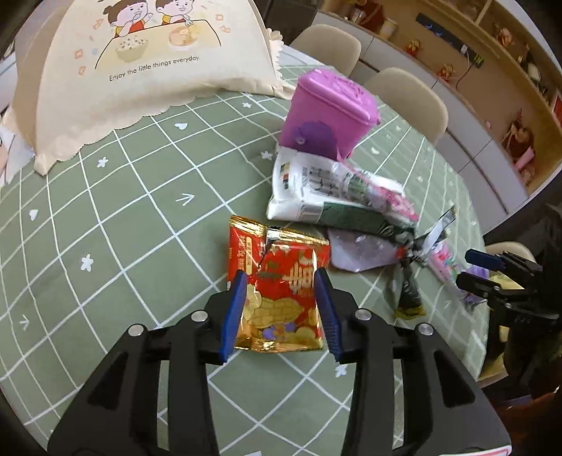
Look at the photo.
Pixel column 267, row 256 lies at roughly 5 in from the camera.
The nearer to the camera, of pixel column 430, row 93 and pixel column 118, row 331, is pixel column 118, row 331.
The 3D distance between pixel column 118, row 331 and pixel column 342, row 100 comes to 10 in.
